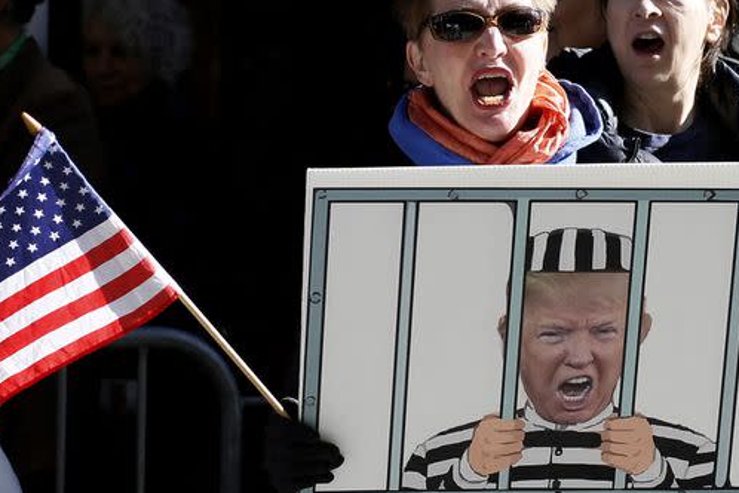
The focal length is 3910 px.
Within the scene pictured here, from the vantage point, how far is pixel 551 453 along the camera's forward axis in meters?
6.78

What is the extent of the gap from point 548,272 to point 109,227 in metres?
1.03

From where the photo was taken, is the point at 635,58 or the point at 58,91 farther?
the point at 58,91

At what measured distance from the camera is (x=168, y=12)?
13.5m

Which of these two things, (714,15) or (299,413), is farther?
(714,15)

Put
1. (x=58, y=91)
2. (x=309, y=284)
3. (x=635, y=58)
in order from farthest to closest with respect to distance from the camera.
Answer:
(x=58, y=91) → (x=635, y=58) → (x=309, y=284)

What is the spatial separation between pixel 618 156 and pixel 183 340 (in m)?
2.52

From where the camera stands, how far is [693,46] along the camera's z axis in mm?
7896

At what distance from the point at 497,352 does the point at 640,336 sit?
0.25 meters

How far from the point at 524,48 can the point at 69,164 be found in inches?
35.1

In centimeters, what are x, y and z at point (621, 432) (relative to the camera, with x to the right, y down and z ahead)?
(44, 32, 680)

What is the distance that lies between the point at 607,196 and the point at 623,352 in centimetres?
31

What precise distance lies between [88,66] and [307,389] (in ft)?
22.7

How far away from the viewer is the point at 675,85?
7908mm

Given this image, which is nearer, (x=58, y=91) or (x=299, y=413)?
(x=299, y=413)

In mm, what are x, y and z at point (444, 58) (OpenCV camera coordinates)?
(139, -347, 7238)

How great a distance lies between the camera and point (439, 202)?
261 inches

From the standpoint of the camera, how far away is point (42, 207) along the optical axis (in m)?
7.33

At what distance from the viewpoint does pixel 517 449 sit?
6757 mm

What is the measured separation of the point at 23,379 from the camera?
739cm

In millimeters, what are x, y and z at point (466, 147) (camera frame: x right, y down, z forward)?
(179, -182, 7195)

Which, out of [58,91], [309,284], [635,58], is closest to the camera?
[309,284]

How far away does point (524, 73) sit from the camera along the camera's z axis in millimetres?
7190
